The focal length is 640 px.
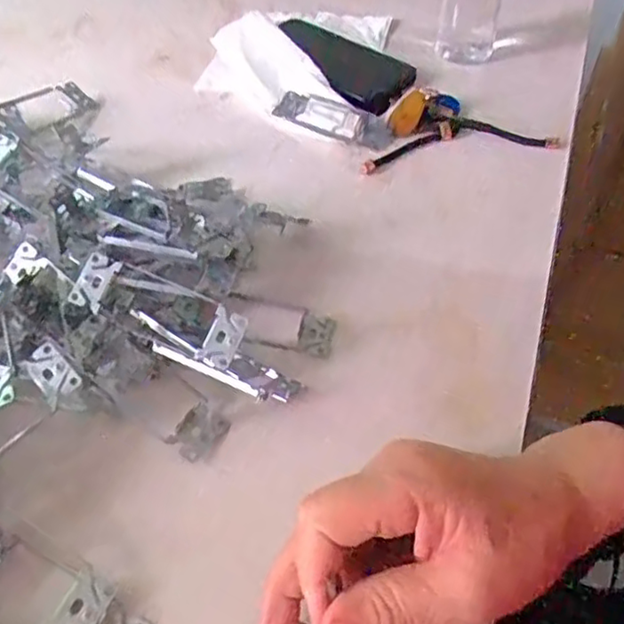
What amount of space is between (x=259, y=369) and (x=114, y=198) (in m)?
0.164

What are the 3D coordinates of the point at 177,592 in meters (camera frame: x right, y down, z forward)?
(-0.065, 0.135, 0.306)

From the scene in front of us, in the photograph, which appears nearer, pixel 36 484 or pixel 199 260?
pixel 36 484

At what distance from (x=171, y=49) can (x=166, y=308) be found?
34.8 cm

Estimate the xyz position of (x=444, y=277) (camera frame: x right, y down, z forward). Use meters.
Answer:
(0.091, -0.024, 0.438)

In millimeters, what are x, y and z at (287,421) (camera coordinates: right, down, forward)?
(-14, 62, 360)

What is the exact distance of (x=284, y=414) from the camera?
1.191 feet

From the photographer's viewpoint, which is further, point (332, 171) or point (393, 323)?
point (332, 171)

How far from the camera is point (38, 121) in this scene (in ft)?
1.848

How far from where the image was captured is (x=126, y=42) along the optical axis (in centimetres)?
64.8

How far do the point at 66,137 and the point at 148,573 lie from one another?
0.323m

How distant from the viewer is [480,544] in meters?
0.254

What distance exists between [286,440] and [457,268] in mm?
178

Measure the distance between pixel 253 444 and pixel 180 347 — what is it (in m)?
0.072

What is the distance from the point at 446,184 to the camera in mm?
491

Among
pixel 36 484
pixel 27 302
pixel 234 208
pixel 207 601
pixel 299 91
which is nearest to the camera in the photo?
pixel 207 601

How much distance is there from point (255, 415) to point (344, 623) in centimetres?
13.6

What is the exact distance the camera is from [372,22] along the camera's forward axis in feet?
2.166

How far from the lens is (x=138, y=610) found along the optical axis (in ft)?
0.985

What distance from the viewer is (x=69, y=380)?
0.341 m

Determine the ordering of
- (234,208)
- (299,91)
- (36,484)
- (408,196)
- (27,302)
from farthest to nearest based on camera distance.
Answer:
1. (299,91)
2. (408,196)
3. (234,208)
4. (27,302)
5. (36,484)

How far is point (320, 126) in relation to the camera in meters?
0.543

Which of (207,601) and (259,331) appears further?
(259,331)
